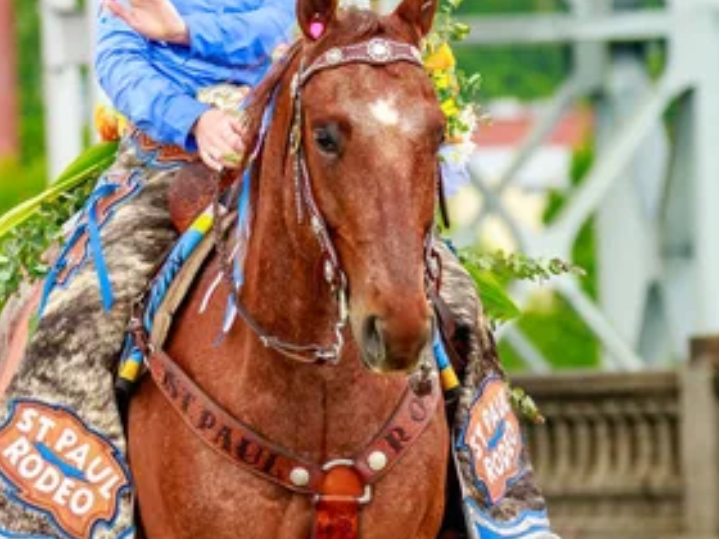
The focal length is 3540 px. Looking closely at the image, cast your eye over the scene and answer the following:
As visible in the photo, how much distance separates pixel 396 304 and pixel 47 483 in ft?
5.42

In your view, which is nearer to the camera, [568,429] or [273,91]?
[273,91]

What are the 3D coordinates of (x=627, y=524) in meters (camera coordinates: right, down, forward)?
(1.70, 1.62, 22.52)

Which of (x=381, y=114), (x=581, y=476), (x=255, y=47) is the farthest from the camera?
(x=581, y=476)

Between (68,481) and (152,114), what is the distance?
0.96m

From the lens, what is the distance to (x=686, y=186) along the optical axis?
85.0 ft

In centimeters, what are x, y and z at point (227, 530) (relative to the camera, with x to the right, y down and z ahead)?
(-30, 60, 817)

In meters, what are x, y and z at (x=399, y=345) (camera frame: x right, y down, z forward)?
(0.08, 0.16, 7.30)

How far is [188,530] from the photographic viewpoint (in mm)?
8233

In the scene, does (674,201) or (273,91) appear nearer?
(273,91)

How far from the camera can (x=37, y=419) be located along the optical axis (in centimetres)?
879

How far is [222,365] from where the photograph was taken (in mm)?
8337

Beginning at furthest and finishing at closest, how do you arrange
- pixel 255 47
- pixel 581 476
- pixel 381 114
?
pixel 581 476 → pixel 255 47 → pixel 381 114

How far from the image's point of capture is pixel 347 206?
7.57 m

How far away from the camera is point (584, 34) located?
24.7 metres

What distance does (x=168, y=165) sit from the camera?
30.5 feet

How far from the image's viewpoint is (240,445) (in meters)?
8.19

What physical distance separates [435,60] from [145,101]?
33.7 inches

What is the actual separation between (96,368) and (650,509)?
14017 mm

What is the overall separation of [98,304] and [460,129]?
3.40 ft

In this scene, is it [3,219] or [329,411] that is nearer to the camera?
[329,411]

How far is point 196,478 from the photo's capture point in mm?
8247

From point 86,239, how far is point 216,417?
1192mm
